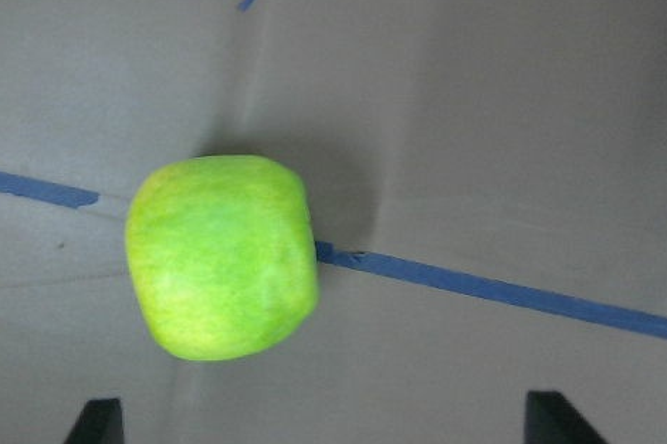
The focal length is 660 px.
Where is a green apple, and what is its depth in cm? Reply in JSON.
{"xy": [219, 233], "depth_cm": 23.8}
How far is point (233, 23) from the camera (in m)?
0.285
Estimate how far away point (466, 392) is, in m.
0.308
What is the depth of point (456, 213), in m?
0.293
